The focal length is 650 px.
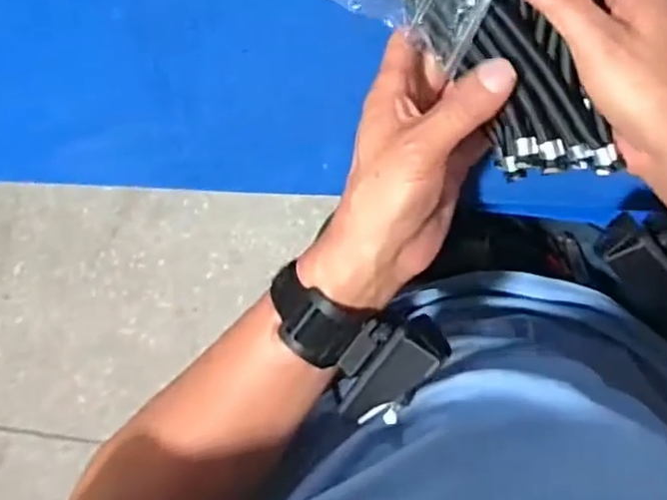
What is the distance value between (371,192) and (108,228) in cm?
103.0

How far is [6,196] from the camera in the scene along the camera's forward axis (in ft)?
4.309

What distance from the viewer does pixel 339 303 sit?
0.358 meters

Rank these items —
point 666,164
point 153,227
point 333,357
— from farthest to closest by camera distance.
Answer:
point 153,227
point 333,357
point 666,164

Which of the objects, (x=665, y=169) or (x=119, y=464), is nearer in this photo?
(x=665, y=169)

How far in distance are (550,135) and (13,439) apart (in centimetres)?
139.5

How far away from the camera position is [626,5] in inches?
11.41

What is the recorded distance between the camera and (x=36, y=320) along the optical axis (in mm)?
1315

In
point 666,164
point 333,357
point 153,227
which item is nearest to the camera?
point 666,164

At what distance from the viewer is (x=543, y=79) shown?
320mm

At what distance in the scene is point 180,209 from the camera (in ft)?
4.023

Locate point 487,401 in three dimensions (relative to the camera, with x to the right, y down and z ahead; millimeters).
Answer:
(89, 82, 380)

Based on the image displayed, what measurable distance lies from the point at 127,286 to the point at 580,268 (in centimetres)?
95.7

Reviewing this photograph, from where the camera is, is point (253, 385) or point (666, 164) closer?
point (666, 164)

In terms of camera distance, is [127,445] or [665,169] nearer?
[665,169]

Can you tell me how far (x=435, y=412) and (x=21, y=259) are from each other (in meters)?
1.130

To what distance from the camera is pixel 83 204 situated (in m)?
1.271

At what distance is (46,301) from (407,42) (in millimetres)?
1133

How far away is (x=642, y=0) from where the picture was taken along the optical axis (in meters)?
0.286

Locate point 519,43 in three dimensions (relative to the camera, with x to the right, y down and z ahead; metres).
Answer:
(0.097, -0.108, 0.317)

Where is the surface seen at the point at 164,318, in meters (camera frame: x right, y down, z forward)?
(-0.321, 0.121, 1.301)

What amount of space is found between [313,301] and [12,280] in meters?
1.132

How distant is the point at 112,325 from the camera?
51.55 inches
